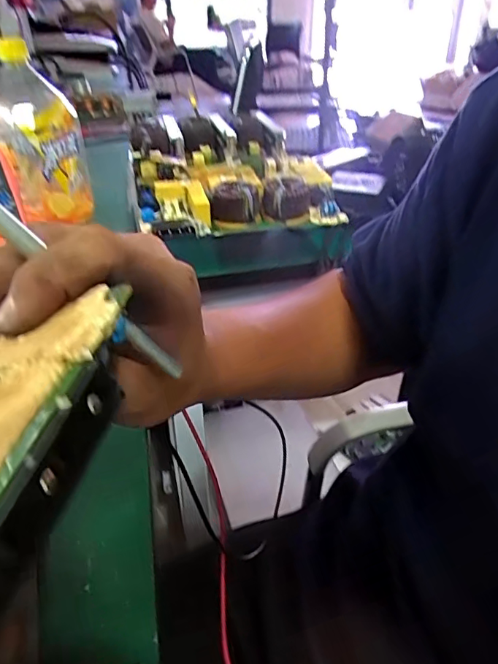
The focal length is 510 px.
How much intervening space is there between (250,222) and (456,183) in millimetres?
273

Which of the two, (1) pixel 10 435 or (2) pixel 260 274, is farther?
(2) pixel 260 274

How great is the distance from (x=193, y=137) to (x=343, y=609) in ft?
1.895

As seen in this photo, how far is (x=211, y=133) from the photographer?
2.363 ft

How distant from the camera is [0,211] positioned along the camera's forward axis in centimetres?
16.3

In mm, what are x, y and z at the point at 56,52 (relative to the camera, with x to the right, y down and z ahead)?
(-806, -1169, 2167)

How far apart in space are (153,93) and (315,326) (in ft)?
4.133

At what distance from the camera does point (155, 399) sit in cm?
21.5

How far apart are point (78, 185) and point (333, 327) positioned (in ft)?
1.268

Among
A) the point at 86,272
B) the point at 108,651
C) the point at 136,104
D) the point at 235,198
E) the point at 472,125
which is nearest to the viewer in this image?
the point at 86,272

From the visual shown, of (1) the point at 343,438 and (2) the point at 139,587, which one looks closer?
(2) the point at 139,587

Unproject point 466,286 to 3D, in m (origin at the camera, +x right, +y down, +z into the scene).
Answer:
(0.115, -0.024, 0.272)

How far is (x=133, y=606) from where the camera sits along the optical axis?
0.764ft

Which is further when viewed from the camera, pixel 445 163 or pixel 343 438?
pixel 343 438

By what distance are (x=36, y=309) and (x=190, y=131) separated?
585mm

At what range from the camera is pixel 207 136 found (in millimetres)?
707

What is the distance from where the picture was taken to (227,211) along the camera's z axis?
50.5cm

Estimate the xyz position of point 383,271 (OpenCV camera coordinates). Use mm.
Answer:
(91, -40, 345)

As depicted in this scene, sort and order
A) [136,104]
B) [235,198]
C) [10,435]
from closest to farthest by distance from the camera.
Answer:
[10,435]
[235,198]
[136,104]

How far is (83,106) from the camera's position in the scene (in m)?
1.329

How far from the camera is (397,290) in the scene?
33.4 centimetres

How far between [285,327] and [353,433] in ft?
0.883

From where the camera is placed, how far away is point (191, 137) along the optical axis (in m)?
0.684
